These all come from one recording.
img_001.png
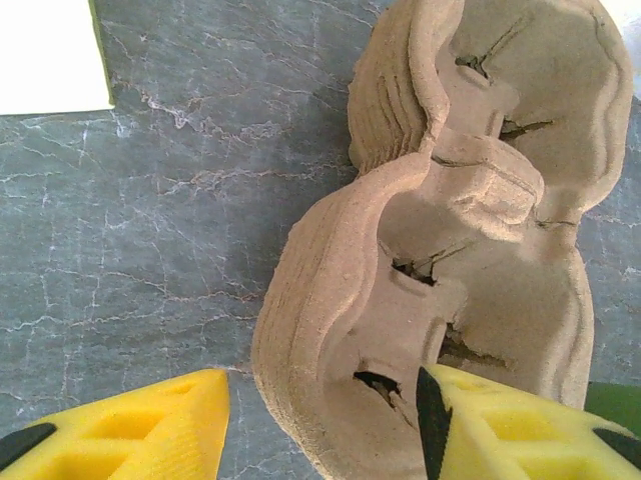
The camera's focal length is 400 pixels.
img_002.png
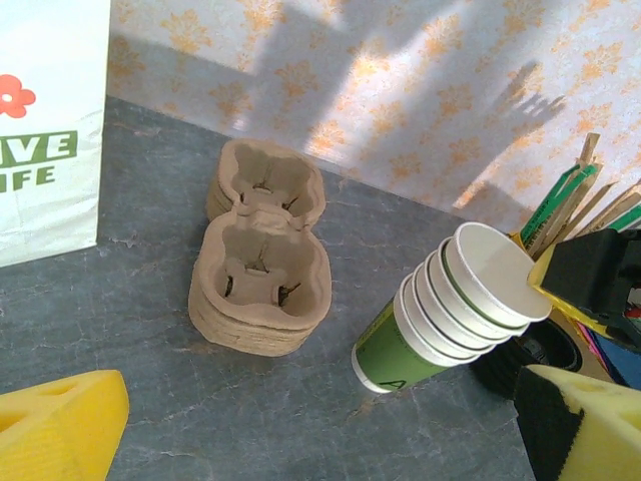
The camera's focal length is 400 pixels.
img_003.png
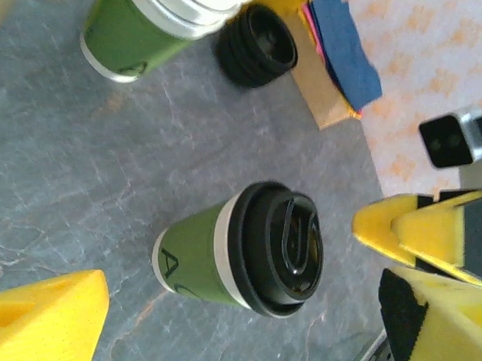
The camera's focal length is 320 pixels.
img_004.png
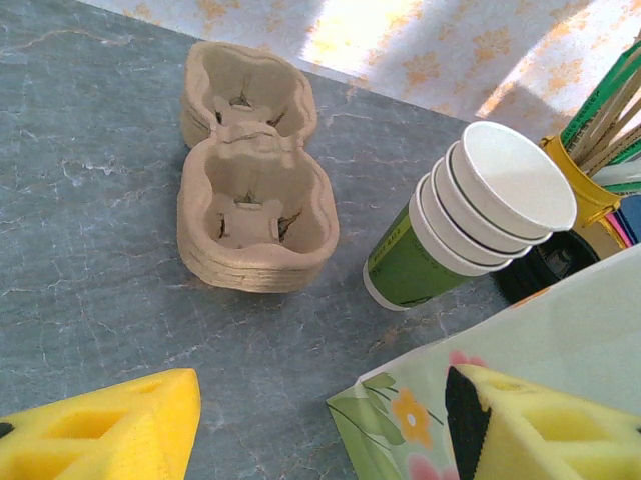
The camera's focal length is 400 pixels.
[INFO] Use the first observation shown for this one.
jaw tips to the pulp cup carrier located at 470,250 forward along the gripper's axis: 61 millimetres
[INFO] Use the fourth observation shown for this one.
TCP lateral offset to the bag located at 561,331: 78 millimetres to the right
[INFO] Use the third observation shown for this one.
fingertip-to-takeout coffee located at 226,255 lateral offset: 9 millimetres to the left
